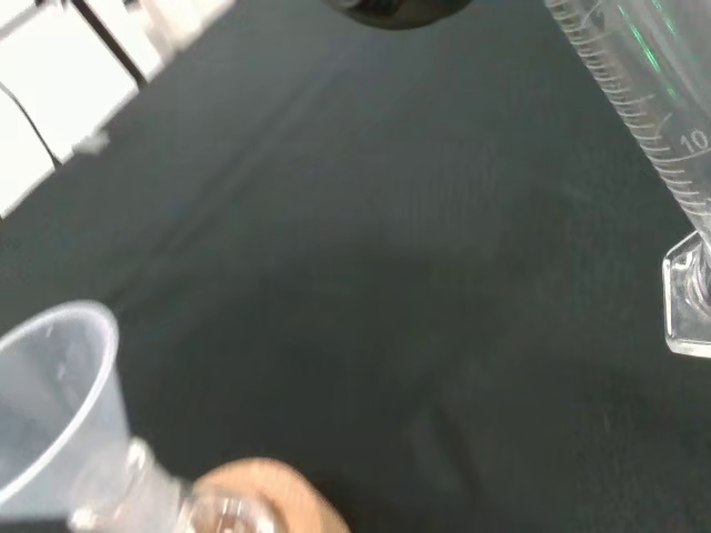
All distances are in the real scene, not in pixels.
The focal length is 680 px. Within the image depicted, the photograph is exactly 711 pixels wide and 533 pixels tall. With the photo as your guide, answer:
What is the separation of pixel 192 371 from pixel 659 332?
228 millimetres

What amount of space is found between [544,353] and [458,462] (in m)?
0.057

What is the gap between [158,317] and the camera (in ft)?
1.343

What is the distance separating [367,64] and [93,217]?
0.245 meters

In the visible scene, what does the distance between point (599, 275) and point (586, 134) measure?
0.100m

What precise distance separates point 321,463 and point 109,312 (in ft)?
0.702

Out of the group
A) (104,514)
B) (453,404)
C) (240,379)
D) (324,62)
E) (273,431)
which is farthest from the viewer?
(324,62)

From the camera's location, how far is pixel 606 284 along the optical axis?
287 millimetres

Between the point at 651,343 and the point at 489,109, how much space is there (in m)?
0.199

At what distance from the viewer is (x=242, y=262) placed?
41.1 cm

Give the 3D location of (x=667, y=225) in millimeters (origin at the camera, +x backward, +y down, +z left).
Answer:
(-295, -18, -133)

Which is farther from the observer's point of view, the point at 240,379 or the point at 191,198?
the point at 191,198

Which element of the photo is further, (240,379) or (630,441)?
(240,379)

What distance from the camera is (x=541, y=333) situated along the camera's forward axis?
28.4cm

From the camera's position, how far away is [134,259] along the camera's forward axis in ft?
1.535

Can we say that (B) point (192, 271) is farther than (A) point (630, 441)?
Yes

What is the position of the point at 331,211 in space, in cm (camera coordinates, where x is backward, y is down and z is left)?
(-40.9, -3.4, 1.6)

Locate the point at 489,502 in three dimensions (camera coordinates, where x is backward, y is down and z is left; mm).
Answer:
(-244, 84, -47)

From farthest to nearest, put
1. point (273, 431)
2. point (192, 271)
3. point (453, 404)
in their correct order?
1. point (192, 271)
2. point (273, 431)
3. point (453, 404)

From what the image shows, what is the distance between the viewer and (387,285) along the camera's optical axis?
1.127ft

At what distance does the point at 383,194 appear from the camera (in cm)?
39.8

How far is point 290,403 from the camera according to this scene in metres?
0.317

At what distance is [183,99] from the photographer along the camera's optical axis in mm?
627
